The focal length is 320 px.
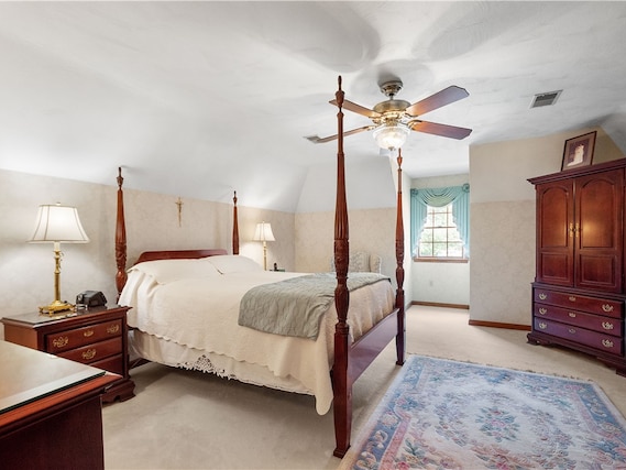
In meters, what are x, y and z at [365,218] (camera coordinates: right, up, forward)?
(1.00, 0.31, 6.06)

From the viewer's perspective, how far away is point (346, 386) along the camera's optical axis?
1974mm

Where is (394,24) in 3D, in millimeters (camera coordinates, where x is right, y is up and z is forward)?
(501, 1291, 1963)

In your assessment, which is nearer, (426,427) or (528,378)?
(426,427)

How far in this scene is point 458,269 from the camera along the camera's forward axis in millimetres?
6061

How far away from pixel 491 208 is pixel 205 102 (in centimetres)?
411

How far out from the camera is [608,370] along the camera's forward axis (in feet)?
10.2

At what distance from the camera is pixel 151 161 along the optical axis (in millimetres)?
3347

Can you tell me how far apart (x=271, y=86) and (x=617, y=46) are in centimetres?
257

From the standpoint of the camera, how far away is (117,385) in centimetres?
261

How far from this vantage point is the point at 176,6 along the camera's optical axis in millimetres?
1747

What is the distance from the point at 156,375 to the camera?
307cm

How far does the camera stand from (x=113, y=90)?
2559mm

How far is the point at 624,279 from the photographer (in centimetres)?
308

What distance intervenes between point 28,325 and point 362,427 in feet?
7.70

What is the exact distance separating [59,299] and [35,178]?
3.37ft

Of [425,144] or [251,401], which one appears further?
[425,144]

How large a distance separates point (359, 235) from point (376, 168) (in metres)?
1.38

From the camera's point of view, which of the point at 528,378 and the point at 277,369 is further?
the point at 528,378

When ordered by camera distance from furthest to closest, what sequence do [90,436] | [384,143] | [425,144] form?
[425,144] > [384,143] > [90,436]

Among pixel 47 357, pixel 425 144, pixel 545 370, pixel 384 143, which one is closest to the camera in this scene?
pixel 47 357

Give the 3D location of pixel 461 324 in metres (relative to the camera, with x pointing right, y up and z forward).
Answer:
(2.27, -1.36, 4.86)

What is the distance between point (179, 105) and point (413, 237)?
192 inches
